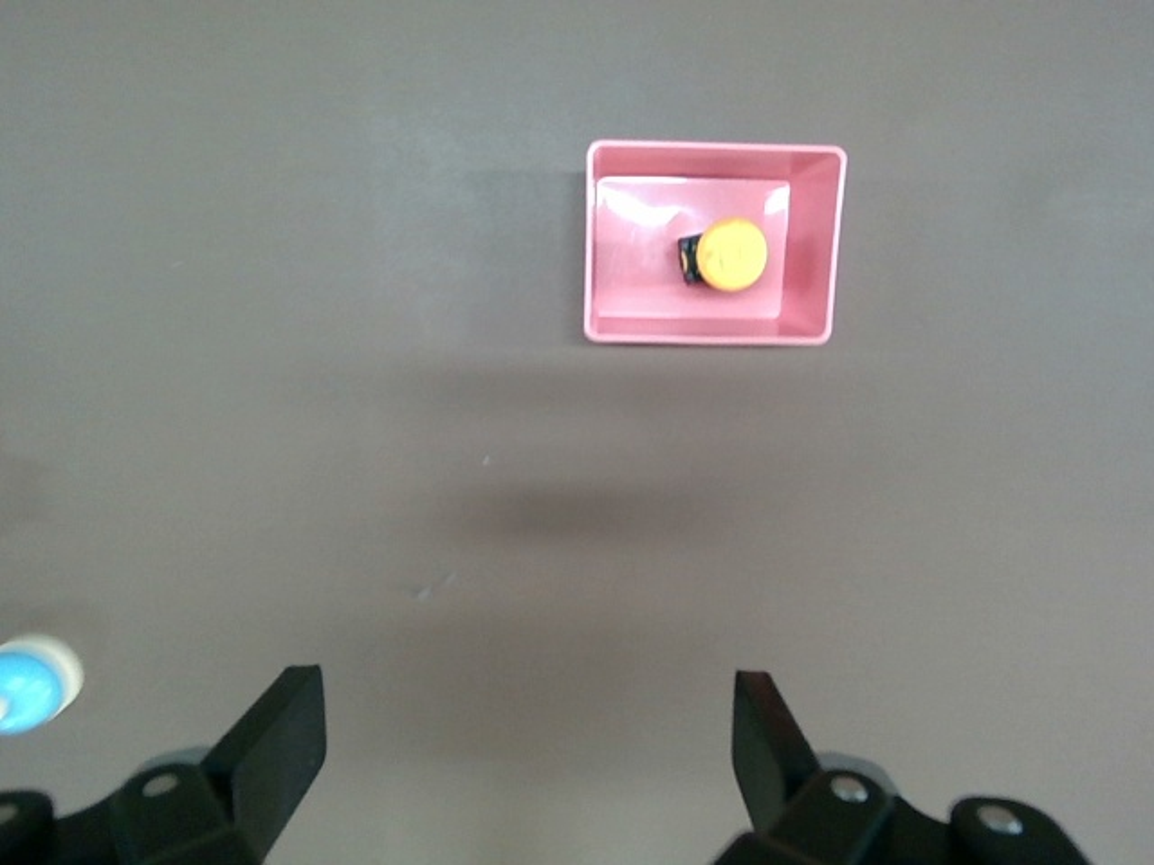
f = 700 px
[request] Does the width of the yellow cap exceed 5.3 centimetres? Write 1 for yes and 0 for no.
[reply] 0
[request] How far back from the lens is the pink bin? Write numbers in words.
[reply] Forty-five centimetres
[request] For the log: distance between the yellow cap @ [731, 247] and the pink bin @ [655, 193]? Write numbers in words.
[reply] Nine centimetres
